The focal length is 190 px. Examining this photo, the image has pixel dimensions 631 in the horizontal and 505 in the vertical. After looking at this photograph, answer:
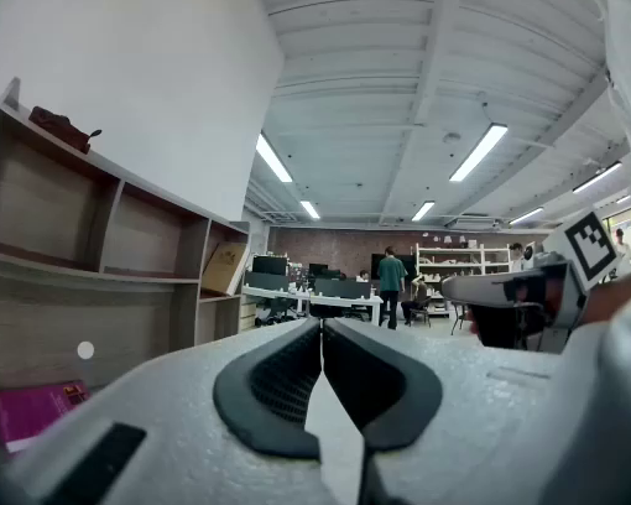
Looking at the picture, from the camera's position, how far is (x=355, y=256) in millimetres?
4981

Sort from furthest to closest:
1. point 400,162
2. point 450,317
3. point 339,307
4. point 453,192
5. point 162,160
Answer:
point 450,317 > point 453,192 > point 339,307 > point 400,162 > point 162,160

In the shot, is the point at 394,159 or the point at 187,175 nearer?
the point at 187,175

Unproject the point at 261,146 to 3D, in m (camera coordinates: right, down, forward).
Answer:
(-0.630, -1.203, 1.895)

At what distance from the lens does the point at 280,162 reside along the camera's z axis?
2242 millimetres

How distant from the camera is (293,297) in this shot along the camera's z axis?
2799 millimetres

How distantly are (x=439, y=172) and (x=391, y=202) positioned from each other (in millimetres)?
1473

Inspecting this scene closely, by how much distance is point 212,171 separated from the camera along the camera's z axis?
2.341 ft

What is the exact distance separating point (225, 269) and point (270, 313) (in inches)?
103.30

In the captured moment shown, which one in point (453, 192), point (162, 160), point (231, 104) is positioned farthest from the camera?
point (453, 192)

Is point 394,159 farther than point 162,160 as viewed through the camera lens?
Yes

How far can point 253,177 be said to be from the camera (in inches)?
134.60

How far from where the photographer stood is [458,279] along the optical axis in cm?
15.2

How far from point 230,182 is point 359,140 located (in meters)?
2.11

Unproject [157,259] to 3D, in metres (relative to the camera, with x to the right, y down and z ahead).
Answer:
(-0.524, 0.037, 0.523)

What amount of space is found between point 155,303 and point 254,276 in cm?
260.4

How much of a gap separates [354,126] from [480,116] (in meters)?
1.58

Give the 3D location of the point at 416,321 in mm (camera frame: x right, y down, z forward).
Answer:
(2394, 1706, 4114)

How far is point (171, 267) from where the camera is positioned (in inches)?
22.88

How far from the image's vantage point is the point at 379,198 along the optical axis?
4065 millimetres

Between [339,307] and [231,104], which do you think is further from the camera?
[339,307]

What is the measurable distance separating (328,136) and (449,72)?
1640mm

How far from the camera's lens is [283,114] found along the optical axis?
6.133 feet
